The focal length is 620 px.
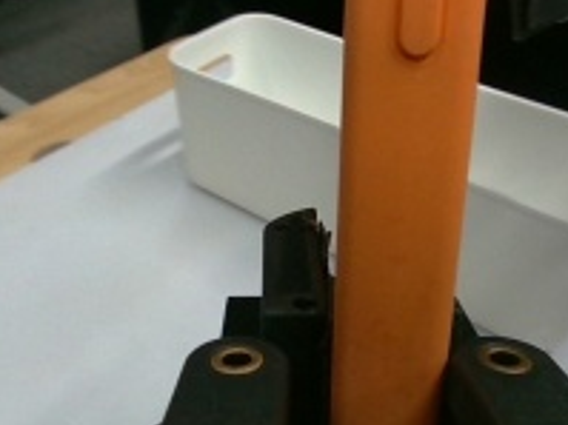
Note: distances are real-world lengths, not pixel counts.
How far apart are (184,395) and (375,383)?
0.024 m

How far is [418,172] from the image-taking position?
68 millimetres

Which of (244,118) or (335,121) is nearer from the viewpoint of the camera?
(244,118)

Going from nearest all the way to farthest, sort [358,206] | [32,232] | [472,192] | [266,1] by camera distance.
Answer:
[358,206] → [472,192] → [32,232] → [266,1]

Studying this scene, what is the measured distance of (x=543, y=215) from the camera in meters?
0.279

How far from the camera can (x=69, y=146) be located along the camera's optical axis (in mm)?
462

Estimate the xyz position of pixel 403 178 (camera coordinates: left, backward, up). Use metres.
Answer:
(-0.013, -0.068, 0.004)

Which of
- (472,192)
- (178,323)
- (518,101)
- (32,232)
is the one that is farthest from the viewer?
(32,232)

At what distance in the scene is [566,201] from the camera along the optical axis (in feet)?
1.193

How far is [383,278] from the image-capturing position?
7.1 cm

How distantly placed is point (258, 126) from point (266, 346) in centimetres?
28.7

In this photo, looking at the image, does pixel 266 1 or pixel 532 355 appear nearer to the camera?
pixel 532 355

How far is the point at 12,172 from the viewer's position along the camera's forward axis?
46.6cm

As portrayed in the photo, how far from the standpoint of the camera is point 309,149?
342 mm

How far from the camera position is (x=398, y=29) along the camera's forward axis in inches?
2.53

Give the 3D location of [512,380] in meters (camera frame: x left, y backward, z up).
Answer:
(-0.026, -0.070, -0.019)

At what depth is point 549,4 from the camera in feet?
0.554

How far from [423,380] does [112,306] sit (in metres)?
0.292

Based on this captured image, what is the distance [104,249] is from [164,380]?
107 millimetres

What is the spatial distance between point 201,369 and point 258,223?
33.4cm

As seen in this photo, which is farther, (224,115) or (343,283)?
(224,115)

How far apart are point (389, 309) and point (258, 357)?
0.017 meters

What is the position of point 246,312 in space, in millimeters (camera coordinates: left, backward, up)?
(6, -96, -16)
